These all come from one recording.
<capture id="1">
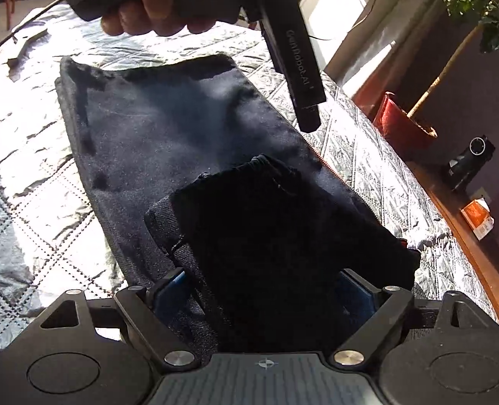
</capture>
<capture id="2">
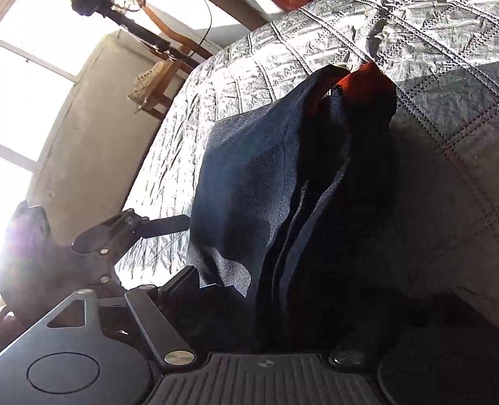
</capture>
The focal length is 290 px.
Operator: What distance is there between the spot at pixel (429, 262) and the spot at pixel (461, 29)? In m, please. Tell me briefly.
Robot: It's about 0.186 m.
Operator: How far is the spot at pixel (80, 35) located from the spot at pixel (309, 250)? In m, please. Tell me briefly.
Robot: Roughly 2.706 m in a straight line.
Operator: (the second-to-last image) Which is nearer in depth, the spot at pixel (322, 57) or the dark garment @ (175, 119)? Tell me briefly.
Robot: It's the dark garment @ (175, 119).
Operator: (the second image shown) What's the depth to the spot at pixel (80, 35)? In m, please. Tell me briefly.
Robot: 1.836 m from the camera.
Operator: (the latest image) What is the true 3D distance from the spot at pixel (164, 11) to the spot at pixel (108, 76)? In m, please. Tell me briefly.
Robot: ~1.240 m
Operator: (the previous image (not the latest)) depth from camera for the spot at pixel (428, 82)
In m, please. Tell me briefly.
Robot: Its depth is about 1.002 m.
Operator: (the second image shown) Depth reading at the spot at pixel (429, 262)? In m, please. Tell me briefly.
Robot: That's 0.124 m.
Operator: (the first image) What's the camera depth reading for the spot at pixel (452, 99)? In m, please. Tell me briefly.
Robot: The depth is 0.974 m.
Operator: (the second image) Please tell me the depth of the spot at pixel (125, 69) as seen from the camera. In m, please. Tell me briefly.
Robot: Somewhere near 2.118 m.
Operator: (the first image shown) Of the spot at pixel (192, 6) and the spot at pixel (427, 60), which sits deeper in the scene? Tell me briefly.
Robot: The spot at pixel (427, 60) is further.
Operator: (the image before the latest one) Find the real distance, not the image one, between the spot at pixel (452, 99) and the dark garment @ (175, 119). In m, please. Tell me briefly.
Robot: 1.239 m or so.
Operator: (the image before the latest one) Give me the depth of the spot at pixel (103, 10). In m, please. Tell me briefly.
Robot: I'd estimate 0.126 m.
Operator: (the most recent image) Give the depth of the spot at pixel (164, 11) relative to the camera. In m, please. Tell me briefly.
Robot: 1.109 m, roughly.
